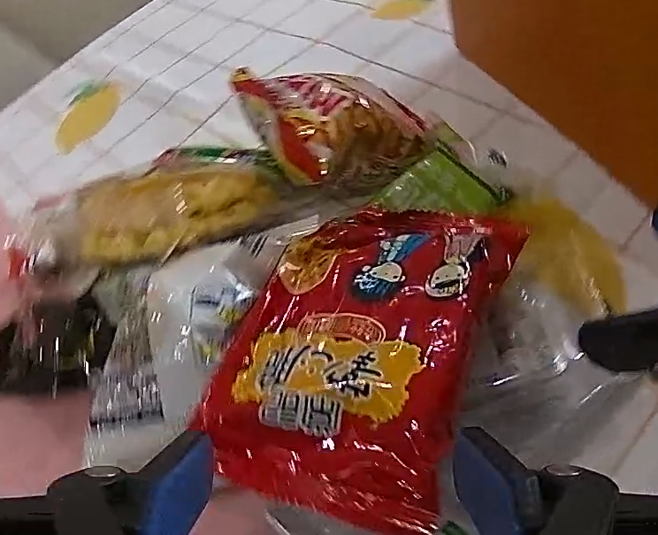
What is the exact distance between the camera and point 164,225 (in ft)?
1.00

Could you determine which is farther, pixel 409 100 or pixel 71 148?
pixel 71 148

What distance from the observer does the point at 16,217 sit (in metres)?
0.43

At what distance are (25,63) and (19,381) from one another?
1.432 ft

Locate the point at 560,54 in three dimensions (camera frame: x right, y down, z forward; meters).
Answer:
(0.115, -0.107, 0.302)

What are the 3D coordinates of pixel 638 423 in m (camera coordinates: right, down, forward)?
(0.122, 0.061, 0.234)

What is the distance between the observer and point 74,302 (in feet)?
1.02

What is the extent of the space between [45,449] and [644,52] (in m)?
0.33

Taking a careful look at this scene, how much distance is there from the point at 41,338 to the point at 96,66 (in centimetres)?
31.8

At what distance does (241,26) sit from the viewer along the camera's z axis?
50.5 centimetres

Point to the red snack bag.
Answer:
(362, 353)

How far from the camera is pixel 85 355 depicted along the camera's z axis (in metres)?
0.30

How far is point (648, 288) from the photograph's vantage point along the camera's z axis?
0.27 meters

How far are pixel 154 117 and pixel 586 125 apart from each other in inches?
11.60

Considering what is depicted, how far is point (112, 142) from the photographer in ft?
1.48

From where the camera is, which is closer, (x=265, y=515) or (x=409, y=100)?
(x=265, y=515)

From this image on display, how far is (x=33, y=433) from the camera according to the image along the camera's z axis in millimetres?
309

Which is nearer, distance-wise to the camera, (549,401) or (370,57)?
(549,401)
